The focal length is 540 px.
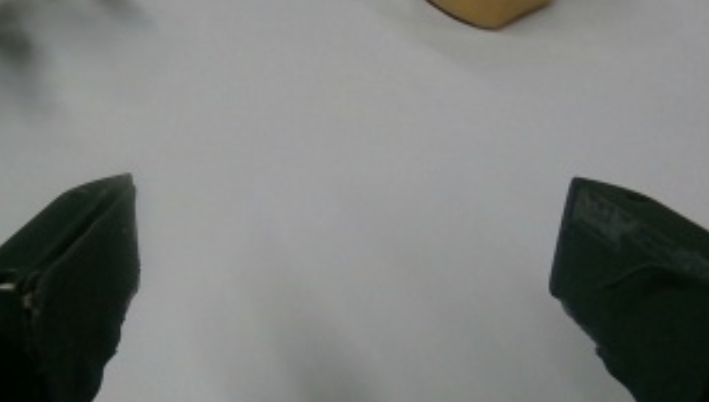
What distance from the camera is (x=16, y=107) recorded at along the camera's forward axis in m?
0.300

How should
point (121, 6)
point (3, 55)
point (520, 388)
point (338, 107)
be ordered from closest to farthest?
point (520, 388)
point (338, 107)
point (3, 55)
point (121, 6)

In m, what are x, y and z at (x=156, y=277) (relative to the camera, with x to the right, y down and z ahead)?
(-0.083, 0.032, 0.217)

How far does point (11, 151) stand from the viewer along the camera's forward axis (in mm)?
275

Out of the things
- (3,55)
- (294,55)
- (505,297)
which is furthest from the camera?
(3,55)

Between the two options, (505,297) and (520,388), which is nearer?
(520,388)

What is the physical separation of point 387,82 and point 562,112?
0.283ft

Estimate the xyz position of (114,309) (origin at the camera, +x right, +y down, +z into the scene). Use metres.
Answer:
(-0.037, 0.017, 0.079)

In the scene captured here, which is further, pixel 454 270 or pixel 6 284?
pixel 454 270

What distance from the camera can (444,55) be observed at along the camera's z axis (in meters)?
0.300

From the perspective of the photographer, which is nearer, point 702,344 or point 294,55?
point 702,344

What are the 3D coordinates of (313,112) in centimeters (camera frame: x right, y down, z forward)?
(-2.2, -4.6, 27.8)

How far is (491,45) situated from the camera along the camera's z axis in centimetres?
30.2

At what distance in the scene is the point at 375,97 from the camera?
0.281 m

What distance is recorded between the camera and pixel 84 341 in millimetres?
71

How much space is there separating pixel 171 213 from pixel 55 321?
18.2cm

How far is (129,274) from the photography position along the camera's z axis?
84 mm

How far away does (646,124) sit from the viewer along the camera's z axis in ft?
0.837

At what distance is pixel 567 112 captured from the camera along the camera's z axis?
0.264 meters

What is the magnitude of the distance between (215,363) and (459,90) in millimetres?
179

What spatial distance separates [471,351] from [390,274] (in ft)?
0.133

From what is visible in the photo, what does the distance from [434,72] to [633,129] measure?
0.319ft

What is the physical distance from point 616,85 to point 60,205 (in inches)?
10.51
